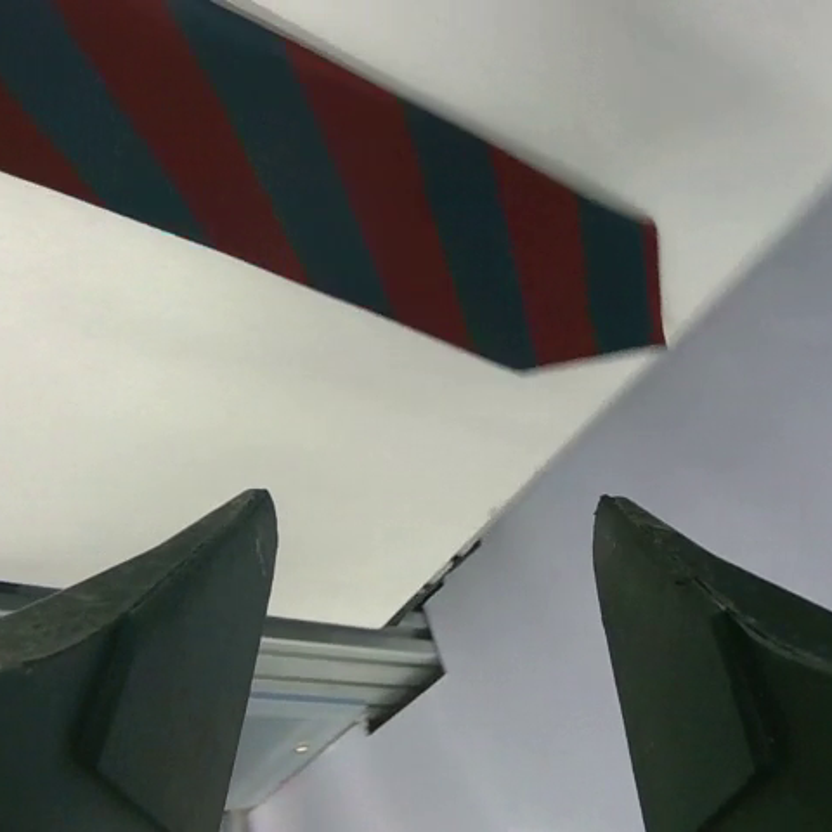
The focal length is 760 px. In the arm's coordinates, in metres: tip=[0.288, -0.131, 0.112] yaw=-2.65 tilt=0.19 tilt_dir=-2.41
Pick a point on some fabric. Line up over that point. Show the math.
Fabric: at (137, 103)
Where the gripper would land: (371, 226)
Gap right in the picture ~ -0.053 m
Gap up in the picture ~ 0.042 m
Picture right, in the arm's axes = (cos(yaw), sin(yaw)) = (cos(-2.65), sin(-2.65)) = (-0.882, -0.472)
Picture up, in the arm's axes = (-sin(yaw), cos(yaw)) = (0.472, -0.882)
Move = gap right * picture right + gap up * picture up = -0.053 * (-0.882, -0.472) + 0.042 * (0.472, -0.882) = (0.067, -0.012) m
New position = tip + move = (0.288, -0.131) + (0.067, -0.012) = (0.355, -0.143) m
Length of the move = sqrt(0.067**2 + (-0.012)**2) = 0.068 m
Lined up before moving (within 0.02 m)? 0.068 >= 0.02, so no
